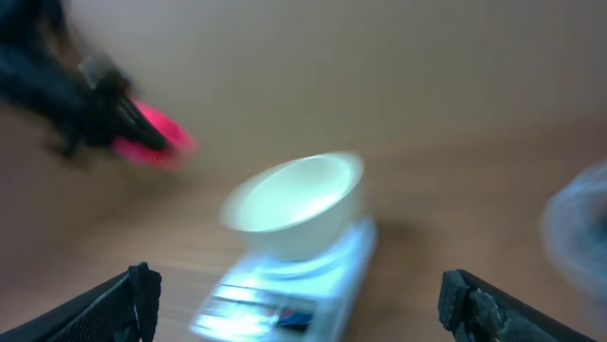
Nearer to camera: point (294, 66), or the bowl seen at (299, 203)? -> That's the bowl seen at (299, 203).
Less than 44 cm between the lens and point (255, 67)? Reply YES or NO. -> NO
